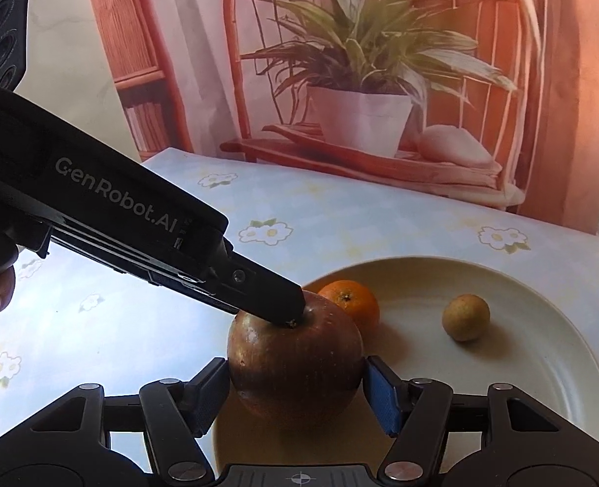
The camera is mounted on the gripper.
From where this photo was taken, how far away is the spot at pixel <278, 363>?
12.2 cm
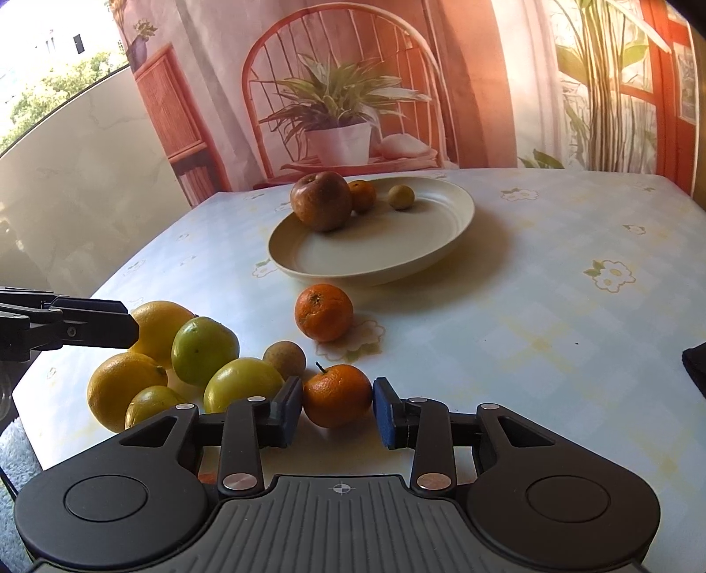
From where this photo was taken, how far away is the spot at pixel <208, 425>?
8.5 cm
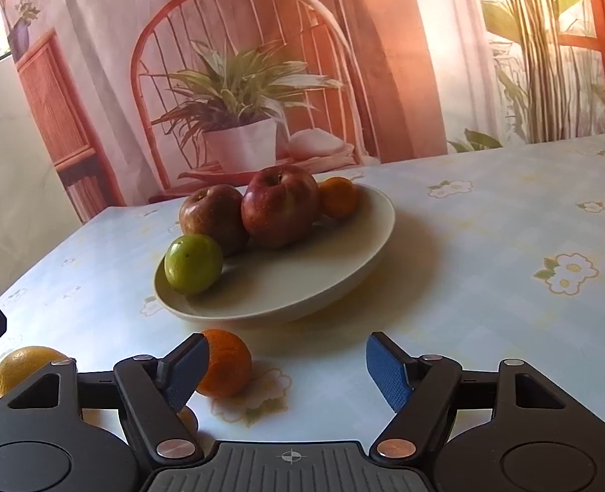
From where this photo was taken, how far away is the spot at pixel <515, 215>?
26.5 cm
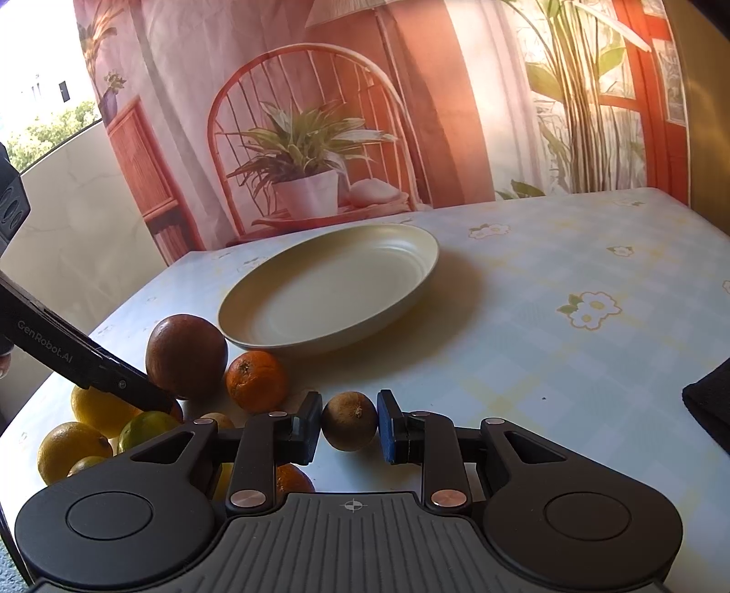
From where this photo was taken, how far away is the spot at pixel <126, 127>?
60.1 cm
